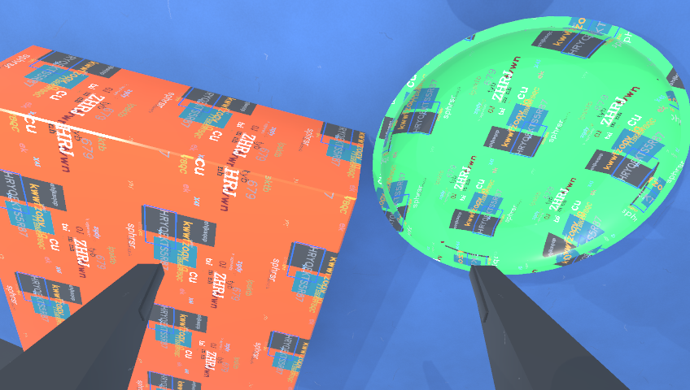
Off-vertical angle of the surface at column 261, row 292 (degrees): 90
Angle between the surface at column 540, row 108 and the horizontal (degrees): 0
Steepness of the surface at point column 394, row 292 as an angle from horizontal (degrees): 0
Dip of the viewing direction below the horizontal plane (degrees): 53
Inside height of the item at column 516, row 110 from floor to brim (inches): 0.7
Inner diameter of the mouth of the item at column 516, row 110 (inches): 5.9
